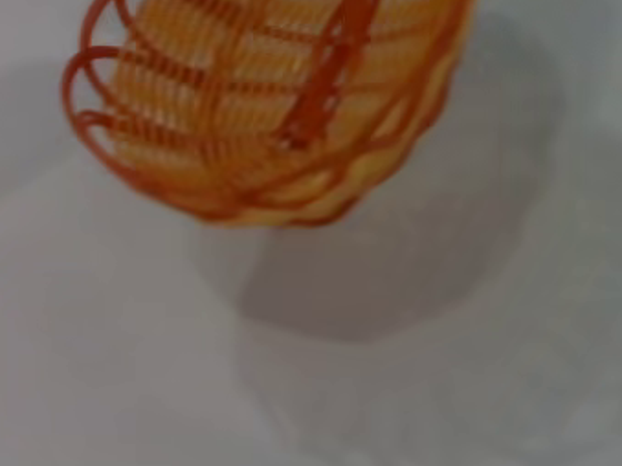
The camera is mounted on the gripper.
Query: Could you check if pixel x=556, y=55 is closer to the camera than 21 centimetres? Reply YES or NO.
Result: NO
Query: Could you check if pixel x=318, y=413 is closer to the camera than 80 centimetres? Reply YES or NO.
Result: YES
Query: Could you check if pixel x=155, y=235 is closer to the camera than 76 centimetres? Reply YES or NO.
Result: YES
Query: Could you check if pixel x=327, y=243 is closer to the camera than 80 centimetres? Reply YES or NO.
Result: YES
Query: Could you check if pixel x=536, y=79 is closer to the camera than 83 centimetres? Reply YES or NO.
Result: YES
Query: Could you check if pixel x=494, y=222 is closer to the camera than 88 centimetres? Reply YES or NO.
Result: YES
